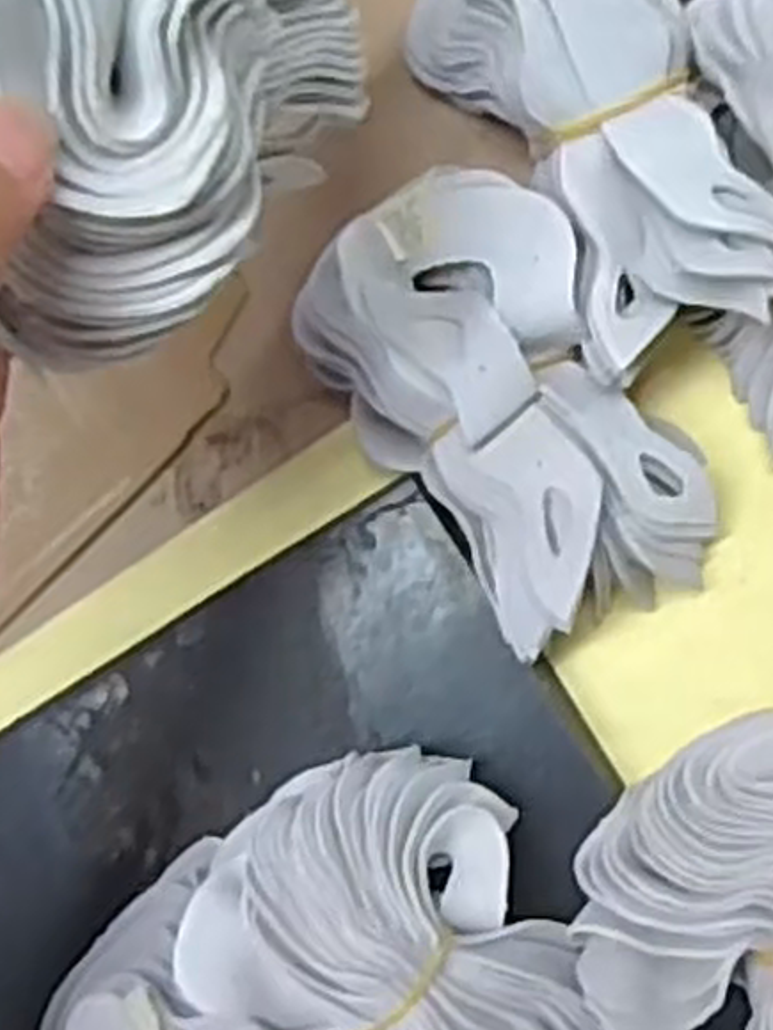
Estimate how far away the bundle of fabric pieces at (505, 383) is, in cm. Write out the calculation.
Opposite edges: (417, 177), (686, 589)
Actual span ≈ 13.9 cm
Span in pixels = sqrt((686 - 417)^2 + (589 - 177)^2) = 492 px
Focal length ≈ 1320 px
Distance = focal length * actual span / span in pixels = 1320 * 13.9 / 492 = 37.3 cm
